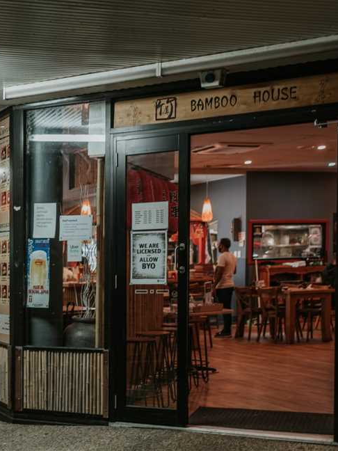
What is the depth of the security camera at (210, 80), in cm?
548.0
